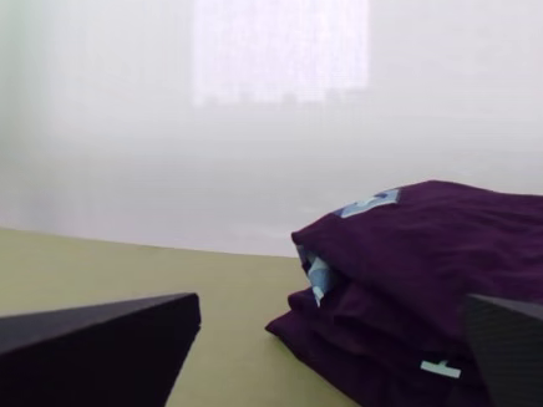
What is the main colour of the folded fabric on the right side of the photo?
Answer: The folded fabric is dark purple.
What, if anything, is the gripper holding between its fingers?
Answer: The gripper does not appear to be holding anything between its fingers.
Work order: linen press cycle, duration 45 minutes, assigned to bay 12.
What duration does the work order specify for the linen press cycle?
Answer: 45 minutes
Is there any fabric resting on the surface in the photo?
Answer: Yes, there is fabric resting on the surface.
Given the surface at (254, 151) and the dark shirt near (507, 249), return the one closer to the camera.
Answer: The dark shirt near (507, 249) is the nearer one.
